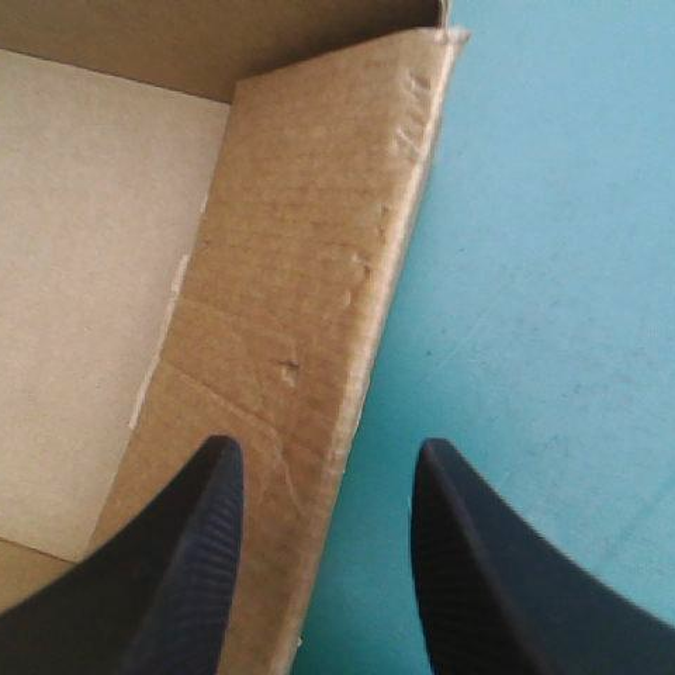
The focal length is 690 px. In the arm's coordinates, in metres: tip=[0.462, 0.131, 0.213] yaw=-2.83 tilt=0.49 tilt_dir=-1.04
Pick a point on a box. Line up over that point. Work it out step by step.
Box: pixel (141, 238)
Going straight down, the gripper lands at: (333, 477)
Error right in the picture ≈ -0.083 m
Error up in the picture ≈ 0.071 m
Picture right, in the arm's axes = (cos(yaw), sin(yaw)) = (cos(-2.83), sin(-2.83)) = (-0.952, -0.307)
Picture up, in the arm's axes = (-sin(yaw), cos(yaw)) = (0.307, -0.952)
Move = error right × picture right + error up × picture up = -0.083 × (-0.952, -0.307) + 0.071 × (0.307, -0.952) = (0.101, -0.042) m
Target = tip + move = (0.462, 0.131) + (0.101, -0.042) = (0.563, 0.089) m
Length of the move = √(0.101² + (-0.042)²) = 0.109 m
Lined up already (within 0.02 m)? 0.109 ≥ 0.02, so no
